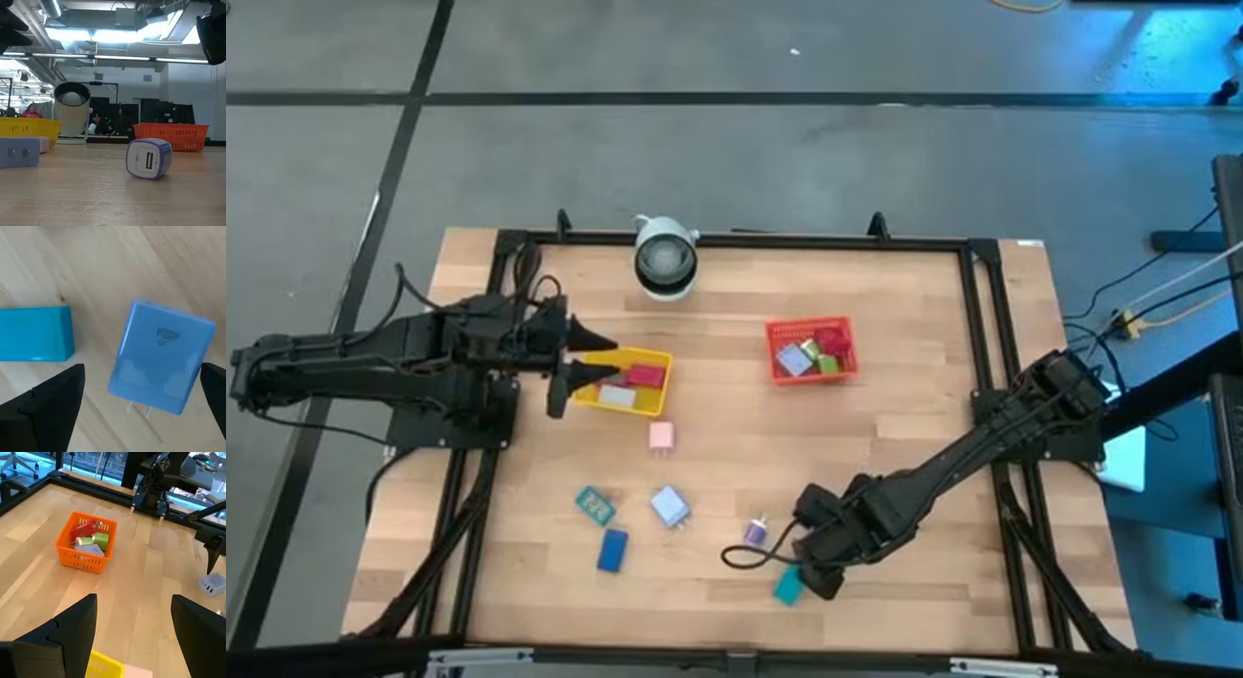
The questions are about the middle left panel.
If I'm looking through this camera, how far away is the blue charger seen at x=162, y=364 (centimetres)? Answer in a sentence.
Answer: Measured from the camera, the blue charger seen at x=162, y=364 is 10.3 cm away.
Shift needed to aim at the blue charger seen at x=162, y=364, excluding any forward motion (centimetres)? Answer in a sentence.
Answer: You point straight at the blue charger seen at x=162, y=364 after moving 0.8 cm right and 0.7 cm up.
